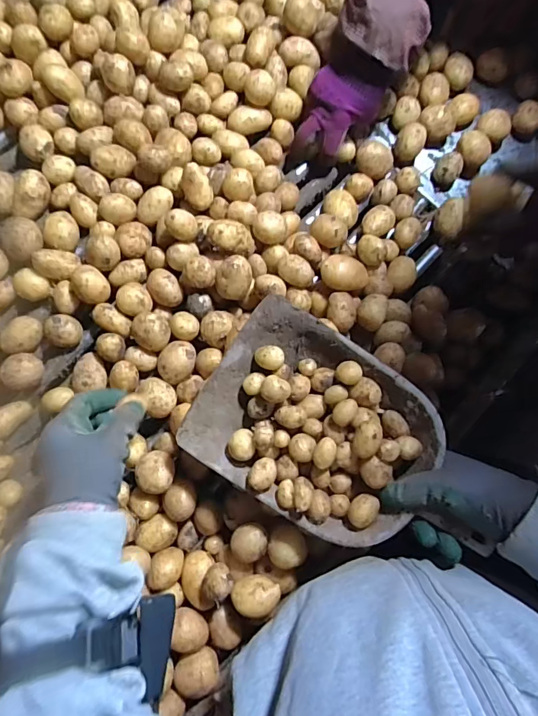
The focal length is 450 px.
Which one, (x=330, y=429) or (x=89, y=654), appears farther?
(x=330, y=429)

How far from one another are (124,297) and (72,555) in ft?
0.997

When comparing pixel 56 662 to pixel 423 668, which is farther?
pixel 56 662

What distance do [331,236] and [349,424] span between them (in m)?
0.246

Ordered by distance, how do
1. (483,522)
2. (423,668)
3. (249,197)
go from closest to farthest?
1. (423,668)
2. (483,522)
3. (249,197)

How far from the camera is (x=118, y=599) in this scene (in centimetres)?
35.0

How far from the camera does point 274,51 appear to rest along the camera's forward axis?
62.8 centimetres

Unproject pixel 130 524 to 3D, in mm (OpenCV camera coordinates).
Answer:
(-157, 188, 508)

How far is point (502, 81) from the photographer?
68.8 centimetres

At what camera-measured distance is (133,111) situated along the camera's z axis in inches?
23.49

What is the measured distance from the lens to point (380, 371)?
466 millimetres

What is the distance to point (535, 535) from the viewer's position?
38.4 centimetres

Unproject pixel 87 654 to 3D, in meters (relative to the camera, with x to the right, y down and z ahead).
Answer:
(-0.129, 0.212, 0.322)

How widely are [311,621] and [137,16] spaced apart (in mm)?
767

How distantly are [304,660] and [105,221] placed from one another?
1.694 feet

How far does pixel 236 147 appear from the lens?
1.986 feet

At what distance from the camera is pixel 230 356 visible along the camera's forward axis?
475 mm

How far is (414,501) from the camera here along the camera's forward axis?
437mm

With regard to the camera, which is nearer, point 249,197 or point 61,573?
point 61,573

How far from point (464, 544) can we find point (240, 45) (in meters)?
0.697

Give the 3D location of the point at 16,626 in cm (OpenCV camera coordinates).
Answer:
(-17.6, 18.8, 31.5)

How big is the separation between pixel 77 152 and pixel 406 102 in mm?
460

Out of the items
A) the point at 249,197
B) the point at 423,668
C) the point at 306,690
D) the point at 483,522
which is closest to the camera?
the point at 423,668
